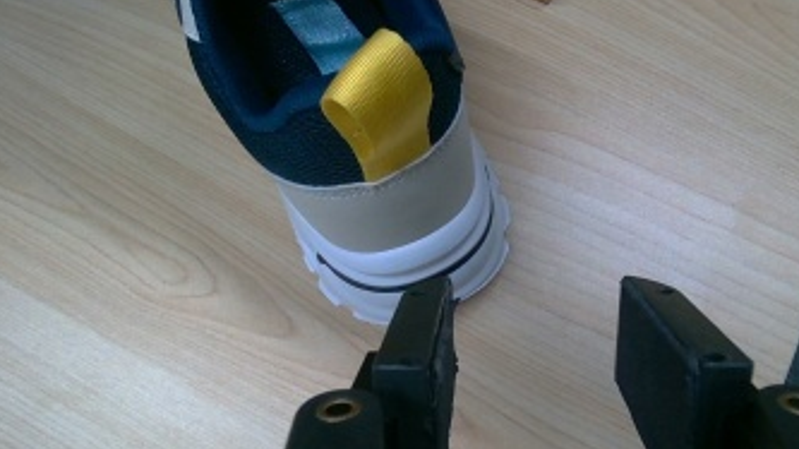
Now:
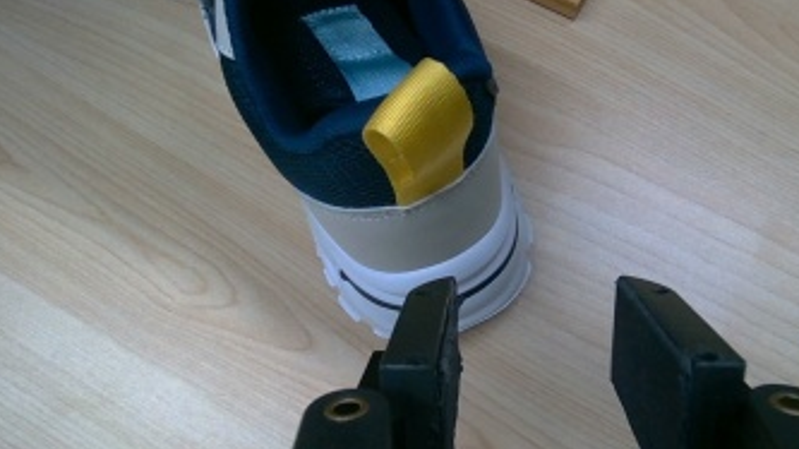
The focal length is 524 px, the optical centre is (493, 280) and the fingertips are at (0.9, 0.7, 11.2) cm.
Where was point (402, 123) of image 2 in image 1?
[358, 91]
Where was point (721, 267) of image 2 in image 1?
[698, 243]
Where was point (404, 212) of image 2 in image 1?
[372, 189]
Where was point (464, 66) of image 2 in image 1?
[423, 39]
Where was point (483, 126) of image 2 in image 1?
[449, 101]
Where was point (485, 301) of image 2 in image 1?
[463, 280]
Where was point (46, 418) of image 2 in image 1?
[31, 411]
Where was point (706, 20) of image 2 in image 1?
[679, 0]
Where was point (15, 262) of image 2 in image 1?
out of view
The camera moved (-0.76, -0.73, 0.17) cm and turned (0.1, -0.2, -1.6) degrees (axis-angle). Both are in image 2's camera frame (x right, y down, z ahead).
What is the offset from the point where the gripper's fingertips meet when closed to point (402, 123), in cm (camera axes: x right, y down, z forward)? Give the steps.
Same point in image 1: (358, 91)
Lens distortion: small
With the camera's turn undone = (358, 91) rotated by (-0.1, 0.2, 1.6) degrees = (365, 89)
Shift in x = 365 - 402 = -37 px
Pixels from centre = 365 - 493 = -128 px
Depth = (focal length * move right - pixels from centre * move ahead) / shift = (524 * (-0.76) - (-128) * 0.17) / (-37) = (-398.24 - (-21.76)) / (-37) = -376.48 / (-37) = 10.2 cm
Right of the camera = (x - centre x) * depth / focal length = (402 - 493) * 10.2 / 524 = -1.8 cm
Down from the camera = (y - centre y) * depth / focal length = (123 - 280) * 10.2 / 524 = -3.1 cm
From the fingertips = (right, down, depth) - fingertips = (-1.8, -3.1, 10.2) - (0.9, 0.7, 11.2) = (-2.7, -3.8, -1.0) cm
Between the fingers? no
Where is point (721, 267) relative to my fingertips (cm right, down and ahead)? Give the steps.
Same point in image 1: (698, 243)
Lens distortion: small
With the camera's turn undone = (698, 243) rotated by (-0.1, 0.2, 1.6) degrees = (701, 250)
Shift in x = 701 - 721 = -20 px
Pixels from centre = 701 - 493 = 208 px
Depth = (focal length * move right - pixels from centre * move ahead) / shift = (524 * (-0.76) - 208 * 0.17) / (-20) = (-398.24 - 35.36) / (-20) = -433.6 / (-20) = 21.7 cm
Right of the camera = (x - centre x) * depth / focal length = (721 - 493) * 21.7 / 524 = 9.4 cm
Down from the camera = (y - centre y) * depth / focal length = (267 - 280) * 21.7 / 524 = -0.5 cm
From the fingertips = (right, down, depth) - fingertips = (9.4, -0.5, 21.7) - (0.9, 0.7, 11.2) = (8.5, -1.2, 10.5) cm
Between the fingers? no
